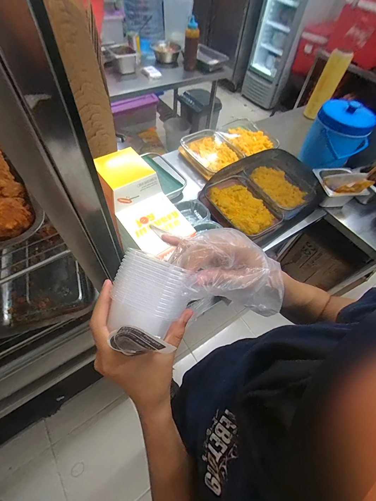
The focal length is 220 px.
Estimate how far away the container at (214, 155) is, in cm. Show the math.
Edges: (178, 149), (242, 157)
Physical size ≈ 30.9 cm
Size in pixels = √((242 − 178)² + (157 − 149)²) = 64 px
Depth = focal length × physical size / size in pixels = 220 × 30.9 / 64 = 106.2 cm
